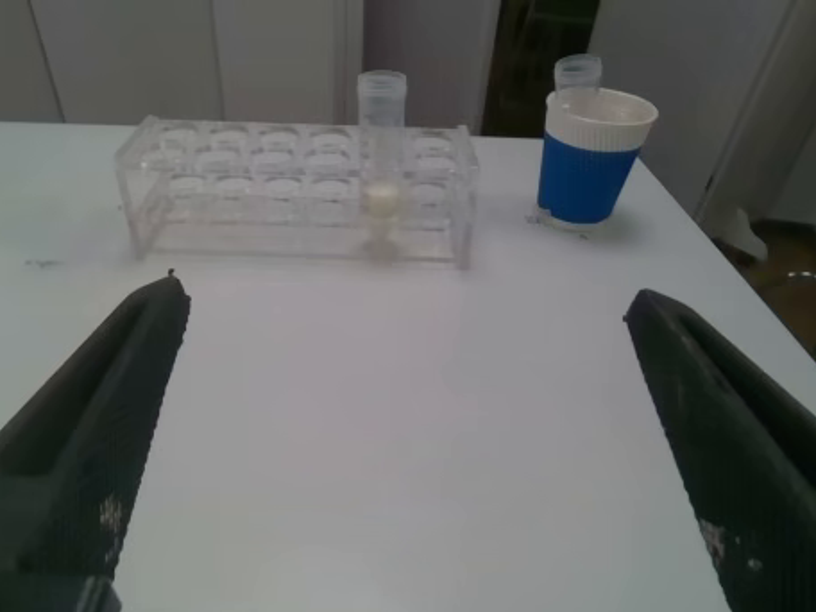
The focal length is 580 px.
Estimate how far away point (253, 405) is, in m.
0.310
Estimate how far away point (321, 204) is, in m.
0.390
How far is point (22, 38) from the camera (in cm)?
128.1
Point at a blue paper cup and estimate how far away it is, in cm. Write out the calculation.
Position in the image: (591, 145)
Opposite edges: (589, 228), (604, 89)
Apparent size = √((604 − 589)² + (228 − 89)²) = 140 px
True size ≈ 10.2 cm
Depth = focal length × true size ÷ apparent size = 580 × 10.2 ÷ 140 = 42.3 cm
